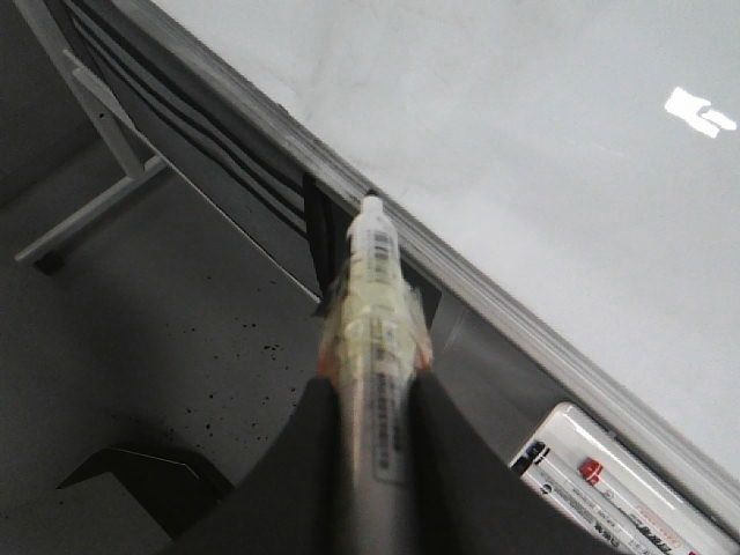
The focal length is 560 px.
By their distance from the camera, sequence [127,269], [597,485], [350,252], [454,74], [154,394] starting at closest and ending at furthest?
[350,252] < [454,74] < [597,485] < [154,394] < [127,269]

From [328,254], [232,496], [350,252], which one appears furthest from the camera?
[328,254]

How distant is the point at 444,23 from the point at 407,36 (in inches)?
0.80

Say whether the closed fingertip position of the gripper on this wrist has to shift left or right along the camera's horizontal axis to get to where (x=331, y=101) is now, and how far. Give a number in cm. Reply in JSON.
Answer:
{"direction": "left", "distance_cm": 2.5}

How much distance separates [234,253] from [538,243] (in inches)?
40.39

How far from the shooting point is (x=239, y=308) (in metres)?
1.17

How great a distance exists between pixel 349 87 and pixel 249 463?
902mm

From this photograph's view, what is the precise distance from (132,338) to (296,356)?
1.102 ft

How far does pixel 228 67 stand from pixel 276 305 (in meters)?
0.86

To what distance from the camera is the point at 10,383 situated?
110.8 cm

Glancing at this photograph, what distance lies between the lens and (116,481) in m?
0.85

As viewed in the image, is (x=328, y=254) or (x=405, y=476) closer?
(x=405, y=476)

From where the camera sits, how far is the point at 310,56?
311 millimetres

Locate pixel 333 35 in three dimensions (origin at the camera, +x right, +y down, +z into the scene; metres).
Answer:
(-0.022, -0.121, 0.300)

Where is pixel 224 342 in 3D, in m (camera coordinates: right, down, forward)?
(-0.302, 0.156, 1.144)

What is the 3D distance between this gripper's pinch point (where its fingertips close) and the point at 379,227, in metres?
0.06

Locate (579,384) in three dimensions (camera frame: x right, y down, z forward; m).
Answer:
(0.098, 0.057, 0.273)

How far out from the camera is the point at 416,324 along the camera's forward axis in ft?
0.43

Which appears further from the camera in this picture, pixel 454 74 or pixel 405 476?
pixel 454 74

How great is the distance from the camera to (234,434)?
1.07m

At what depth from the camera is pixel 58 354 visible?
1.14 metres

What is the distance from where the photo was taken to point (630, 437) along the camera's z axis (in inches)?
10.41

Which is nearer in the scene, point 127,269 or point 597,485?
point 597,485

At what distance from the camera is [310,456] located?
8.3cm

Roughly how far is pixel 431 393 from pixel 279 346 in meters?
1.06

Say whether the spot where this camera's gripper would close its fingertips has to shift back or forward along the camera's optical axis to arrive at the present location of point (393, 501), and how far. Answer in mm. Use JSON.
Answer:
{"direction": "back", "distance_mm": 31}

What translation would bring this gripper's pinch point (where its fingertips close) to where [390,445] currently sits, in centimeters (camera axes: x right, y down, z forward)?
(0.2, -0.2, -2.3)
